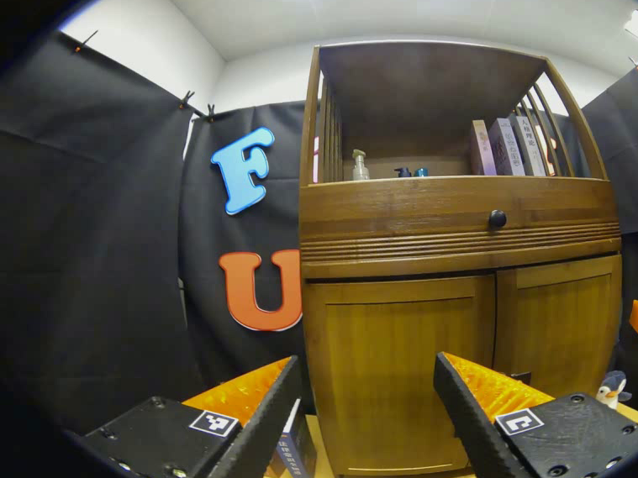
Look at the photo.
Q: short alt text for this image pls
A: Gripper facing a wooden cabinet beside cutout letters
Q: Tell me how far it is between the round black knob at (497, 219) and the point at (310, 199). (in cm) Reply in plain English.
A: They're about 26.4cm apart.
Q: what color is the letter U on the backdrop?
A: The letter U is red-orange.
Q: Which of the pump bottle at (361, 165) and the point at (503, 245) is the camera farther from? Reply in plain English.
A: The pump bottle at (361, 165) is more distant.
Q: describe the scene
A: A tall wooden cabinet stands in front of dark fabric hung along the walls, with books and bottles on its open upper shelf. Two big cutout letters are mounted on the fabric to its left. The gripper's two fingers show at the bottom, and a small penguin toy sits near the lower right edge.
